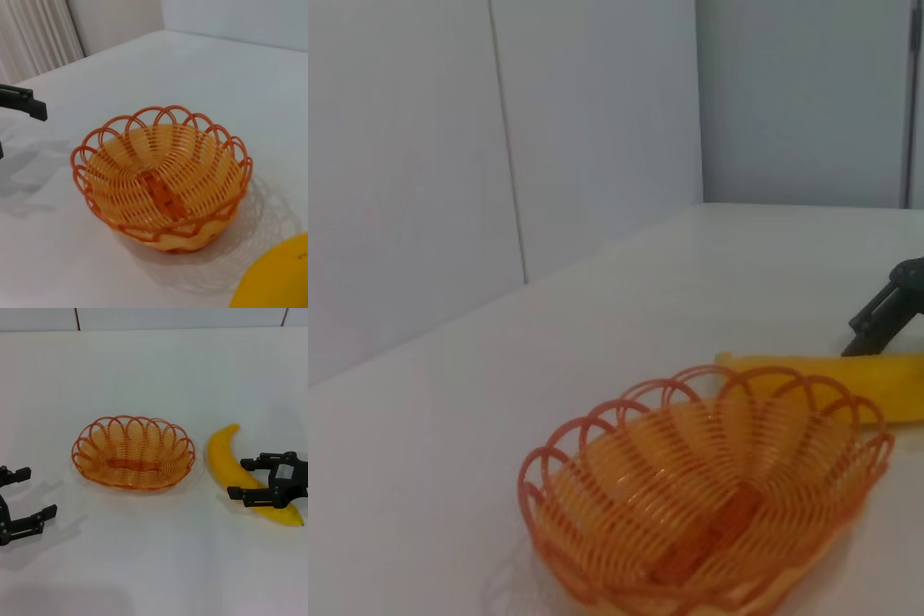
Of the pair the basket near (710, 508) and the banana near (869, 385), the one farther out is the banana.
As far as I can tell, the point at (860, 216) is 853 millimeters from the camera.
In the real scene, the point at (714, 414) and the banana near (869, 385) are separated by 92 millimeters, point to point.
The distance separating the point at (860, 216) and the basket near (710, 508) is roughly 584 millimeters.
For the point at (462, 300) versus the point at (714, 414), closer to the camera is the point at (714, 414).
